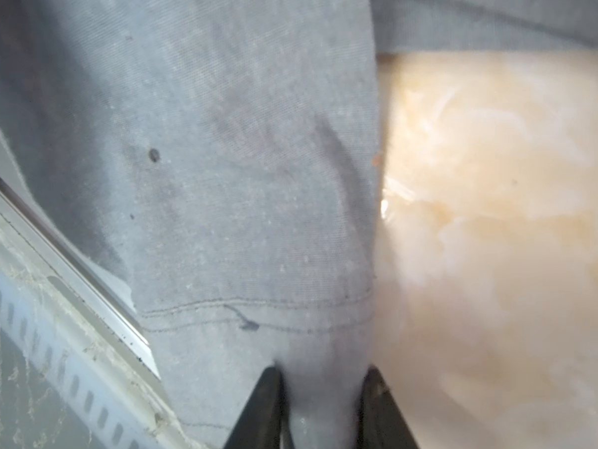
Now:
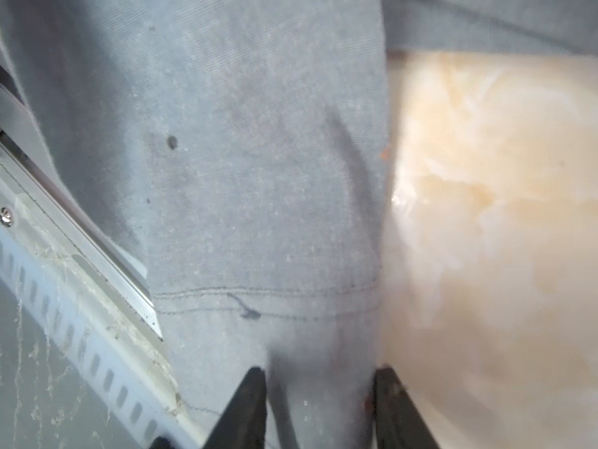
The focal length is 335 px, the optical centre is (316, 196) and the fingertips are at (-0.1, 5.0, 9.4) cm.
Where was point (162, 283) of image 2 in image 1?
[152, 301]
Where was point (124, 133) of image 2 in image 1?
[101, 147]
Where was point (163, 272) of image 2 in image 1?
[153, 289]
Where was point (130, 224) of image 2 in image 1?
[110, 242]
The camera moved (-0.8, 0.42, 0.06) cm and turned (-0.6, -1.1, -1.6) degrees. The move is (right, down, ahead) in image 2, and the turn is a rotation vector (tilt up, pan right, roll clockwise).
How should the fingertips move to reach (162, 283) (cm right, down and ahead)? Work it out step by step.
Same point in image 1: (152, 301)
Lens distortion: small
Without the rotation = (152, 301) rotated by (0.6, 1.1, 1.6) degrees = (158, 292)
Disparity in y = 292 - 283 = 9 px, too small to triangulate
Depth by eye ≈ 11.9 cm
Right of the camera ≈ -5.5 cm
Down from the camera ≈ 2.9 cm
From the fingertips = (right, down, depth) - fingertips = (-5.5, 2.9, 11.9) - (-0.1, 5.0, 9.4) = (-5.4, -2.1, 2.5) cm
Between the fingers? no
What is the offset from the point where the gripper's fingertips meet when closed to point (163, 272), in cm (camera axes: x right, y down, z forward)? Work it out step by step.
Same point in image 1: (153, 289)
Lens distortion: small
Without the rotation = (153, 289) rotated by (0.6, 1.1, 1.6) degrees = (159, 280)
Disparity in y = 280 - 272 = 8 px, too small to triangulate
Depth by eye ≈ 11.7 cm
Right of the camera ≈ -5.3 cm
Down from the camera ≈ 2.5 cm
From the fingertips = (right, down, depth) - fingertips = (-5.3, 2.5, 11.7) - (-0.1, 5.0, 9.4) = (-5.2, -2.5, 2.3) cm
Between the fingers? no
